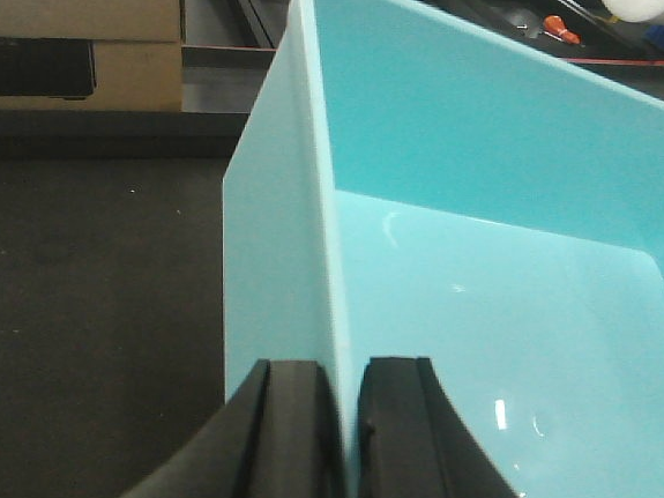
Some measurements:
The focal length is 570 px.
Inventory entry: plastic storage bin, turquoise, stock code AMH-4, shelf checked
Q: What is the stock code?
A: The stock code is AMH-4.
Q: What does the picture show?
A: It shows dark gripper fingers on either side of a turquoise bin's wall, with a dark surface and a cardboard box behind.
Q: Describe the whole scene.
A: A turquoise plastic bin fills much of the view, with two dark gripper fingers at its near edge. Behind it are a dark surface and a brown cardboard box at the upper left. A few small items, including an orange-red one and a rounded white one, are at the upper right.
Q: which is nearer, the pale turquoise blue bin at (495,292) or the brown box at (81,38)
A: The pale turquoise blue bin.
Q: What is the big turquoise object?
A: It is a smooth, open plastic container, like a bin.
